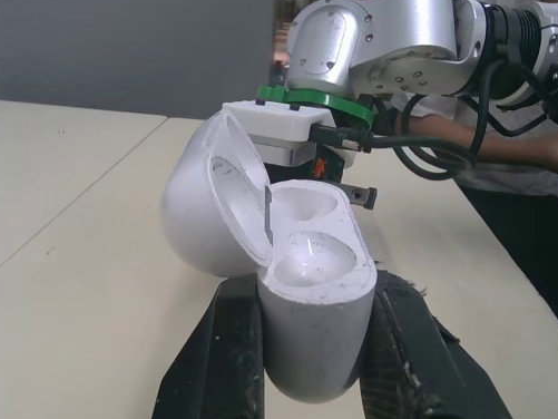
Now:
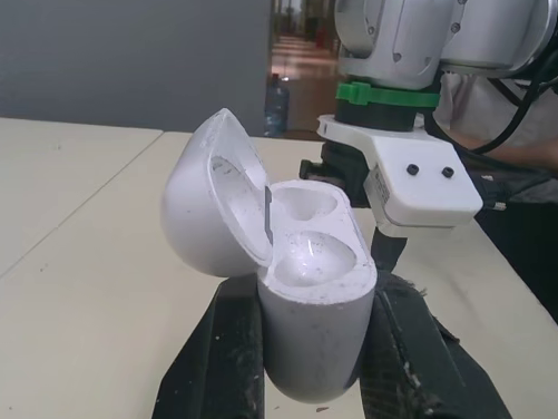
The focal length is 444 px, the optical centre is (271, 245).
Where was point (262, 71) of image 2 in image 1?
[265, 58]
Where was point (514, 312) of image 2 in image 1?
[512, 302]
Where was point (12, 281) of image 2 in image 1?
[18, 263]
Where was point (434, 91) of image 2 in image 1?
moved
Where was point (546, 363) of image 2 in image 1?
[542, 352]
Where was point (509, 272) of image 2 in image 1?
[509, 263]
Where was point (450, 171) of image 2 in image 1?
moved
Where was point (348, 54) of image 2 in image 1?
moved
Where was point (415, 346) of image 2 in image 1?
on the gripper
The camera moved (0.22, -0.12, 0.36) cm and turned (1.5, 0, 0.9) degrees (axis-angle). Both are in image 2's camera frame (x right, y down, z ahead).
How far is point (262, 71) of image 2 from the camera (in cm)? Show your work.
Match in image 1: (265, 58)
Lens distortion: small
With the camera's turn undone = (265, 58) rotated by (-1.5, 0, -0.9) degrees = (262, 72)
Disparity in y = 72 - 71 = 1 px, too small to triangulate
Depth by eye: about 78.2 cm
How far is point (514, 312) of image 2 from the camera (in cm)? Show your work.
Match in image 1: (512, 302)
Lens distortion: small
With the camera's turn undone = (512, 302) rotated by (-1.5, 0, -0.9) degrees = (514, 310)
Disparity in y = 310 - 312 = -2 px, too small to triangulate
Depth by eye: about 31.5 cm
